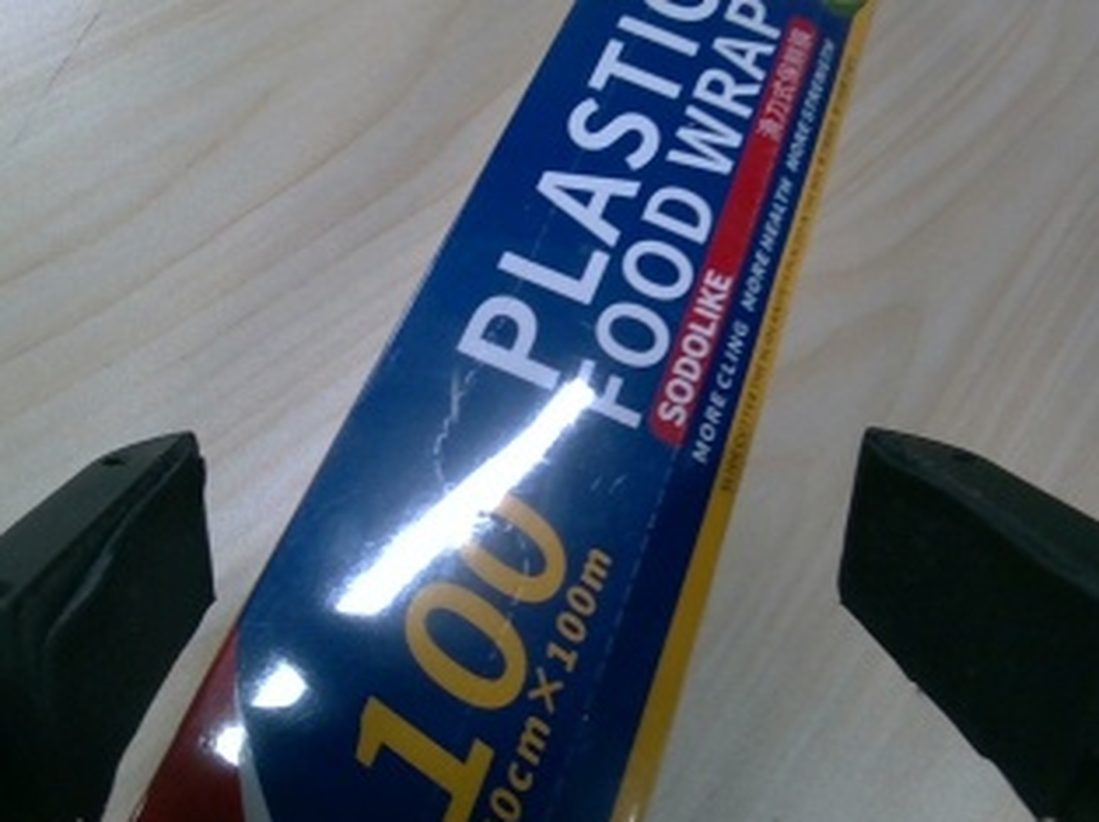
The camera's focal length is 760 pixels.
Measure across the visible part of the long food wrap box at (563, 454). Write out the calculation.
Real span ≈ 4.8 cm
Opposite edges: (381, 361), (720, 536)
Span in pixels = √((720 - 381)² + (536 - 361)²) = 382 px
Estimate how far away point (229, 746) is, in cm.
7.8
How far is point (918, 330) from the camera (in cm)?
18.0
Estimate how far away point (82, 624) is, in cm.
6.6
